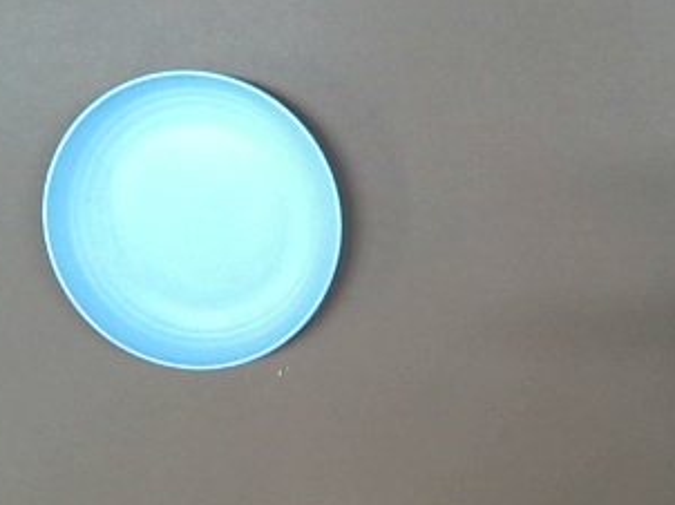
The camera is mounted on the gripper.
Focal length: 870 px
**Which side of the frame should the arm head for if it wants to avoid the blue plate seen at <188, 197>: right or left?**
right

**Which side edge, left or right, would the blue plate seen at <188, 197> leave the frame through if it took the longest horizontal path out?**
right

